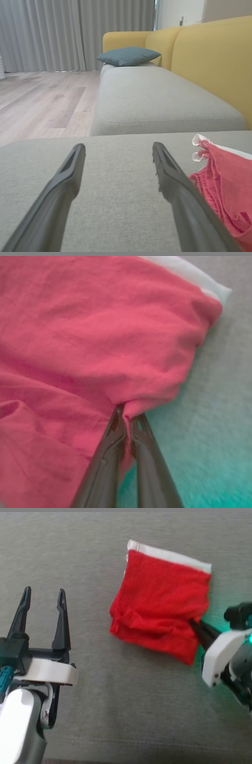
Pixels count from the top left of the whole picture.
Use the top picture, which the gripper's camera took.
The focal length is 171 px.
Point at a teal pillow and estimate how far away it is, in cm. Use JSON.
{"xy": [128, 56], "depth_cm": 155.0}
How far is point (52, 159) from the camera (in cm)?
33.4
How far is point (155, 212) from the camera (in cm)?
21.8
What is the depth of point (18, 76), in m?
3.121
